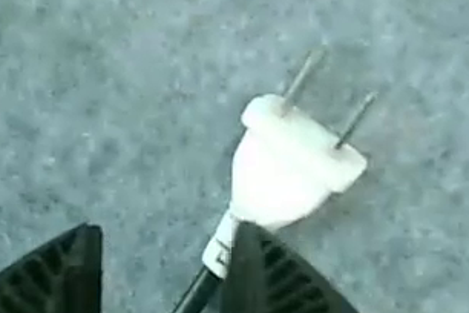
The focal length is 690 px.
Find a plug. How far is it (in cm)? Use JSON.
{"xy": [291, 163], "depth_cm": 13.4}
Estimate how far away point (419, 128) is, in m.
0.128
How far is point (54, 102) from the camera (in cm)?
16.4
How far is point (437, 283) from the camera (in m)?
0.132
